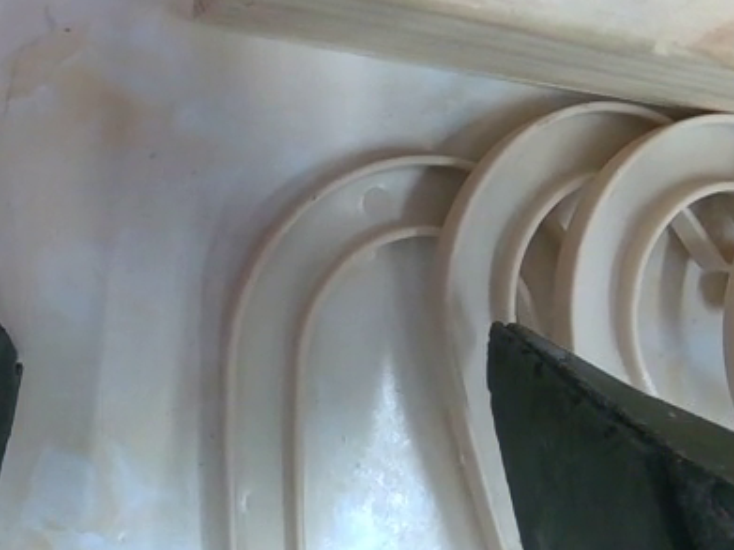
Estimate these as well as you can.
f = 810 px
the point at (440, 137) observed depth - 17cm
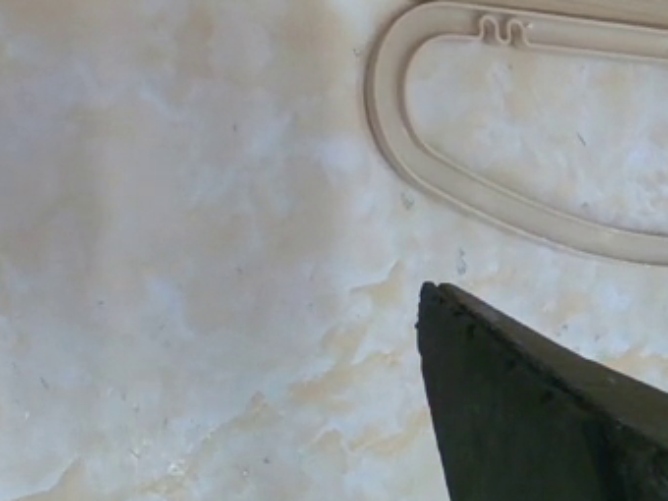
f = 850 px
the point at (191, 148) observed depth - 29cm
